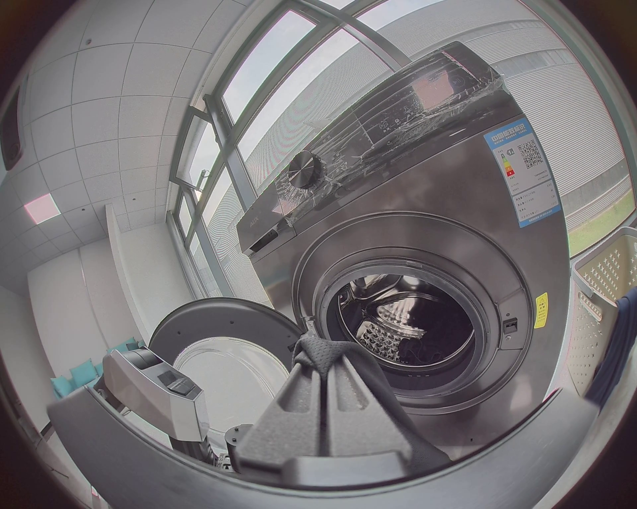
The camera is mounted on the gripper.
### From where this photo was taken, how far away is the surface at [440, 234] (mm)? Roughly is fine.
184

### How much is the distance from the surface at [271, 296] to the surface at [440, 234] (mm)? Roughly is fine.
399

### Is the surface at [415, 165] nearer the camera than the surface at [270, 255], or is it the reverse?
surface at [415, 165]

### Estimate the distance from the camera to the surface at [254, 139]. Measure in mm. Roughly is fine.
1350

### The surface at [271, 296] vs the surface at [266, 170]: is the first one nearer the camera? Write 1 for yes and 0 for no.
1

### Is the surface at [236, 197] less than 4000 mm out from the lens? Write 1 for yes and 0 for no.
1

